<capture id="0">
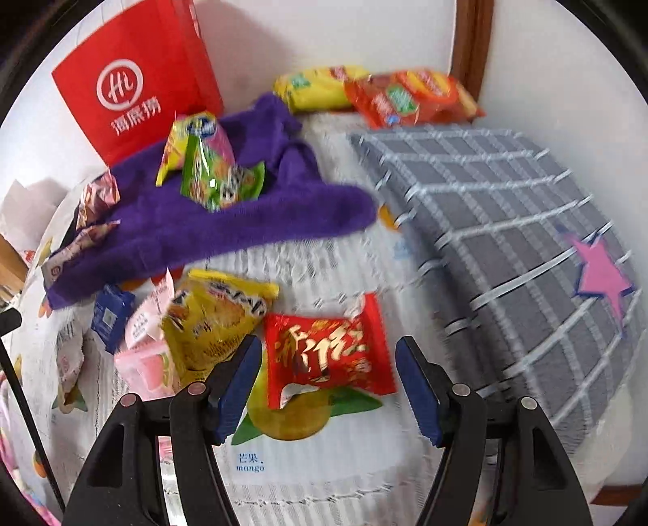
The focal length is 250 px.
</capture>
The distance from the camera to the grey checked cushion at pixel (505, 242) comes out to 14.0 cm.
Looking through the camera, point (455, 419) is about 6.1 cm away.
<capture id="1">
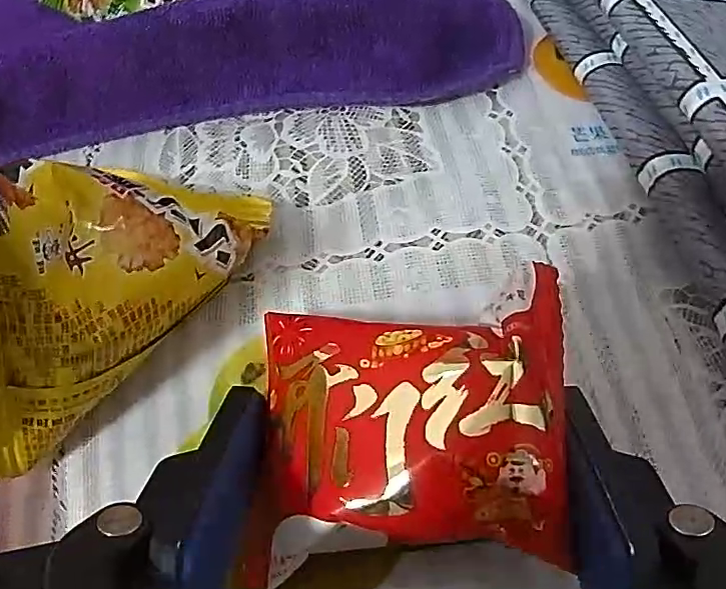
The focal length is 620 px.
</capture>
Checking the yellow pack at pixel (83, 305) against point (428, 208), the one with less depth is the yellow pack at pixel (83, 305).
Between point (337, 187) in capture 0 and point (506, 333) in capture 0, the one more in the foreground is point (506, 333) in capture 0.
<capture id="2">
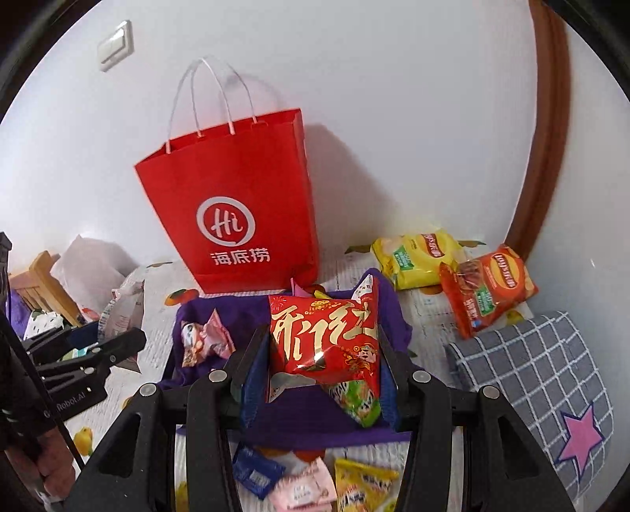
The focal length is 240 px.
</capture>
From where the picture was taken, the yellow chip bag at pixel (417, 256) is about 37.8 cm away.
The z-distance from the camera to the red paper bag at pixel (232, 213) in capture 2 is 29.8 cm.
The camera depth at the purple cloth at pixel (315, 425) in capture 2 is 24.0 cm.
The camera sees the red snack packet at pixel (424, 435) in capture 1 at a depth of 9.2 cm.
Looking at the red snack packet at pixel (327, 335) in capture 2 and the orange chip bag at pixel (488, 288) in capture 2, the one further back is the orange chip bag.
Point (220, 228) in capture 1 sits 13.7 cm from the camera.
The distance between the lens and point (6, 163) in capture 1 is 17.2 cm.
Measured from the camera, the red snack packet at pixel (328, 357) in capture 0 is 11.9 cm away.
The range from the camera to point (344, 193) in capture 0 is 17.4 cm.
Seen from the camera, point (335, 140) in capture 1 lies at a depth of 16.8 cm.
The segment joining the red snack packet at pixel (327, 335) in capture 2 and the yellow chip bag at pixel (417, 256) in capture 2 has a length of 32.9 cm.
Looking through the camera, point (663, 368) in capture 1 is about 12.5 cm away.
